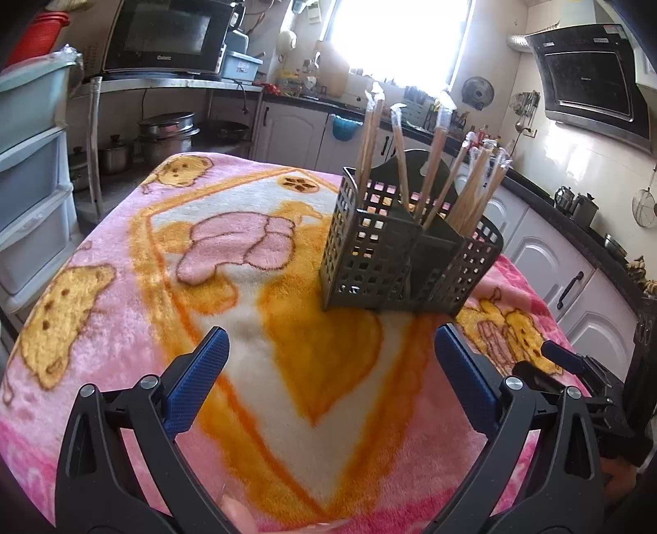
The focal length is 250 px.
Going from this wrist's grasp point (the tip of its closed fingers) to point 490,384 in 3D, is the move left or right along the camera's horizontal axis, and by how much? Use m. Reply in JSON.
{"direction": "right", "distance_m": 0.054}

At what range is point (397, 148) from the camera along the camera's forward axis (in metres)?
0.213

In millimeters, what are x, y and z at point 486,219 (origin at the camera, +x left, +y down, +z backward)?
(-185, -50, -251)

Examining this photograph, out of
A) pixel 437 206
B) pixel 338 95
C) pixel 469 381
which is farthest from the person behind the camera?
pixel 338 95

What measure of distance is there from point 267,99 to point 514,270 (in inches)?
59.96

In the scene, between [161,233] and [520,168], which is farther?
[520,168]

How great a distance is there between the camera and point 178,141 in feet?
2.380

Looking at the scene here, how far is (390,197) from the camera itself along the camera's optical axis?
10.16 inches

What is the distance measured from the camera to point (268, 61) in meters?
1.334

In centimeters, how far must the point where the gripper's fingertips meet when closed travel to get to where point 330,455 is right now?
9.5

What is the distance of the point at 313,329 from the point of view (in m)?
0.223

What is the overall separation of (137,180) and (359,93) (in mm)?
1738

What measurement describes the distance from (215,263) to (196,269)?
23mm

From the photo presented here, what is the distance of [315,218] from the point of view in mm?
396

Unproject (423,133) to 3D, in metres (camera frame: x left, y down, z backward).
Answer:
(-0.629, -0.843, -1.422)

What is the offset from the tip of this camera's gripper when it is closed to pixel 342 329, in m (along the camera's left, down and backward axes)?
(-0.014, 0.028, -0.101)

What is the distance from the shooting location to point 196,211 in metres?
0.331

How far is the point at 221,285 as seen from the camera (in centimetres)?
23.5

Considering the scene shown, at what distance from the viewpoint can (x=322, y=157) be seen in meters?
1.477

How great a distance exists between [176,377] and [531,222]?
0.983 m

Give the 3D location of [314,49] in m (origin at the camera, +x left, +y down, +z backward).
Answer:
(0.101, -1.657, -1.453)

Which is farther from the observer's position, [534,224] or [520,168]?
[520,168]

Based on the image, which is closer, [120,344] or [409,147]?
[120,344]

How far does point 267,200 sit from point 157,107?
108.8cm

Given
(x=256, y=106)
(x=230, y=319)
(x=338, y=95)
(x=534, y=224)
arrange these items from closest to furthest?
(x=230, y=319), (x=534, y=224), (x=256, y=106), (x=338, y=95)

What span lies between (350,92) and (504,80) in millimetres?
1396

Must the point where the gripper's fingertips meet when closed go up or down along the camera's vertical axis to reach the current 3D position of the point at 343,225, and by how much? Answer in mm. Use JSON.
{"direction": "up", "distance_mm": 67}
